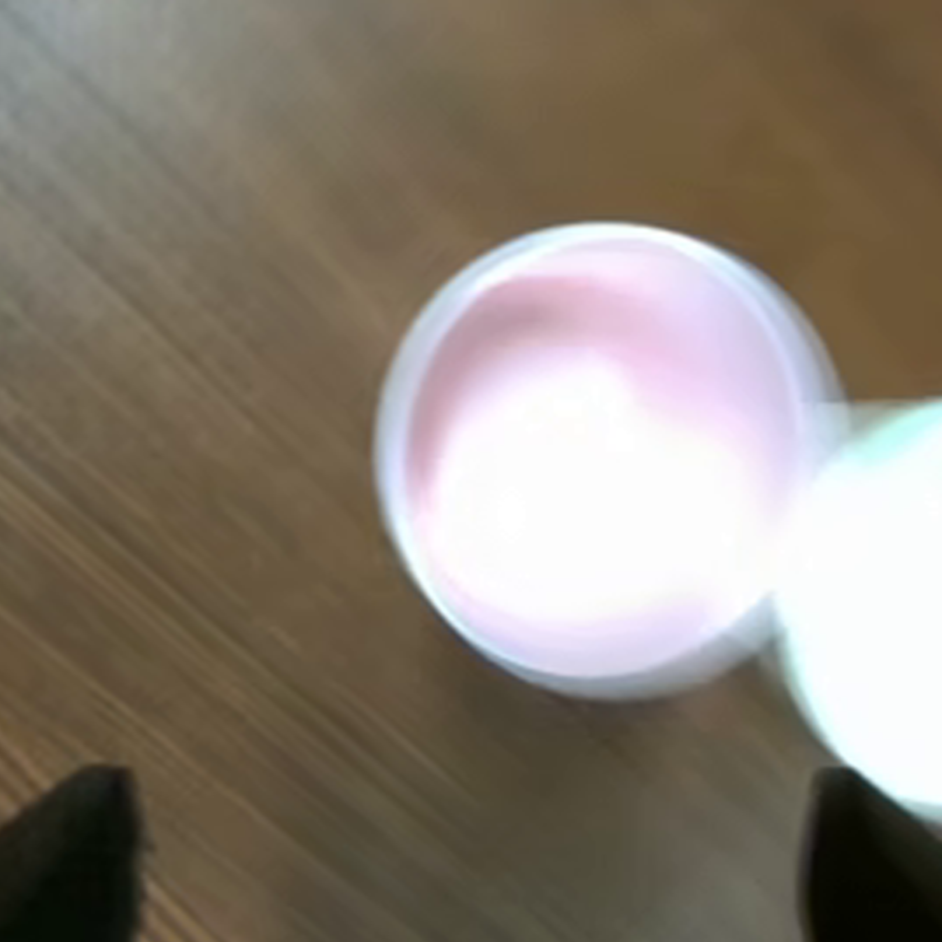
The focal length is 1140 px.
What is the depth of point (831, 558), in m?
0.201
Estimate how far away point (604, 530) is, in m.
0.199
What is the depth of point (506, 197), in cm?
26.2
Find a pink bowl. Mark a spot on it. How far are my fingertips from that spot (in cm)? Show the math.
Where the fingertips would meet: pixel (470, 822), depth ≈ 9.5 cm
Pink bowl: pixel (635, 544), depth ≈ 20.0 cm
Forward = object depth - fingertip depth = 20.0 - 9.5 = 10.5 cm
Right of the fingertips ≈ 2.8 cm
Down from the fingertips ≈ -1.2 cm
Total distance = sqrt(forward^2 + right^2 + down^2) = sqrt(10.5^2 + 2.8^2 + (-1.2)^2) = 10.9 cm
